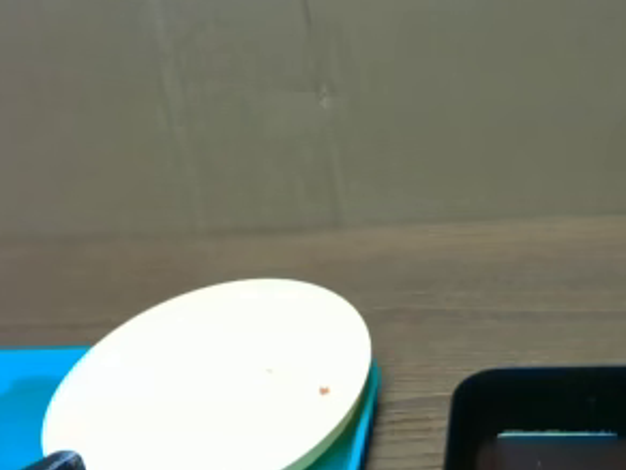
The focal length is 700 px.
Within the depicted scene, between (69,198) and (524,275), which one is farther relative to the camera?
(69,198)

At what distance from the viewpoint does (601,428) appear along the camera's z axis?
34.1cm

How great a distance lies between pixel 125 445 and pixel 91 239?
378 mm

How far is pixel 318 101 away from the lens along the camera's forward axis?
627 mm

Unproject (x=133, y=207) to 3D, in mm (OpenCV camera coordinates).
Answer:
(-172, -27, 723)

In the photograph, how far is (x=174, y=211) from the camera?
0.712 meters

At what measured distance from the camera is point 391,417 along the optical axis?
0.396m

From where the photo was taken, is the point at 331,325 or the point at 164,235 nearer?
the point at 331,325

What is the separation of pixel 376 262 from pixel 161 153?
0.802 feet

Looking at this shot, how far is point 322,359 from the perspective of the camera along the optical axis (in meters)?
0.431

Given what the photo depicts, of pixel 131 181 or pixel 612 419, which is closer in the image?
pixel 612 419

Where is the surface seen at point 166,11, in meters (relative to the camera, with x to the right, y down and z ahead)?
(-0.125, -0.195, 0.635)

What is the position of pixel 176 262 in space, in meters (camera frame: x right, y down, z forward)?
(-0.119, 0.025, 0.654)

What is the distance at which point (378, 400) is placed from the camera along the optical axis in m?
0.413

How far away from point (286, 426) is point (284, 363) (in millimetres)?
54

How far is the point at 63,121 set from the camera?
2.322 feet

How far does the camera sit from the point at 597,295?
471 millimetres

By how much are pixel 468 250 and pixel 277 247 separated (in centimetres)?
17.6

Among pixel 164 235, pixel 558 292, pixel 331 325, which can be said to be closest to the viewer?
pixel 331 325

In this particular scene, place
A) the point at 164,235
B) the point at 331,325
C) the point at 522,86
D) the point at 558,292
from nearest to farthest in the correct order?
the point at 331,325
the point at 558,292
the point at 522,86
the point at 164,235

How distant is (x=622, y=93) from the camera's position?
54.8 cm

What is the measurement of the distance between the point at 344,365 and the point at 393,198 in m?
0.259

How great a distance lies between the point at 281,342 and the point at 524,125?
0.288 m
